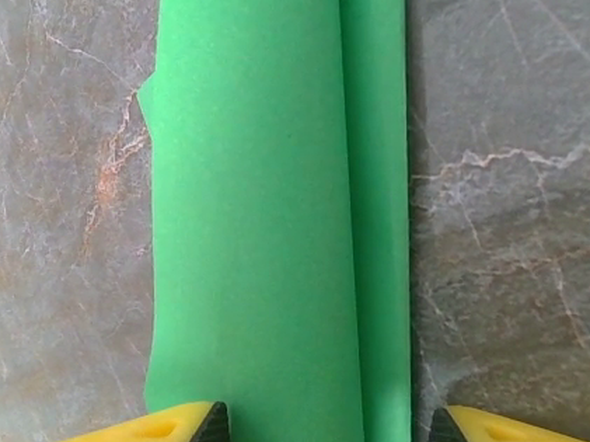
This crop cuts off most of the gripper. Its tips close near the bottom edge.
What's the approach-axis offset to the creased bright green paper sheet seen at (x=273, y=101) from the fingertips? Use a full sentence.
Looking down the gripper's axis, the fingertips are behind the creased bright green paper sheet seen at (x=273, y=101) by 0.7cm.

